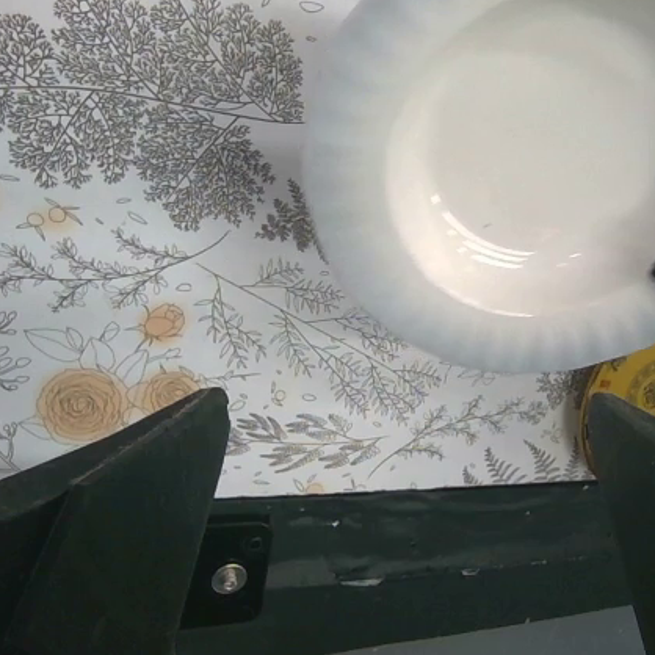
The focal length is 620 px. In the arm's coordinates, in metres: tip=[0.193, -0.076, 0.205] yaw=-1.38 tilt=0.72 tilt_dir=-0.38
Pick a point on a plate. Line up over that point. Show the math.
Plate: at (538, 119)
Going straight down, the gripper lands at: (251, 270)
Gap right in the picture ~ 0.086 m
Gap up in the picture ~ 0.071 m
Picture right, in the arm's axes = (cos(yaw), sin(yaw)) = (cos(-1.38), sin(-1.38)) = (0.190, -0.982)
Picture up, in the arm's axes = (-sin(yaw), cos(yaw)) = (0.982, 0.190)
Move = gap right * picture right + gap up * picture up = 0.086 * (0.190, -0.982) + 0.071 * (0.982, 0.190) = (0.086, -0.071) m
Goal = tip + move = (0.193, -0.076) + (0.086, -0.071) = (0.279, -0.147) m
Distance to move = sqrt(0.086**2 + (-0.071)**2) = 0.112 m
Lined up to begin with (within 0.02 m)? 0.112 >= 0.02, so no
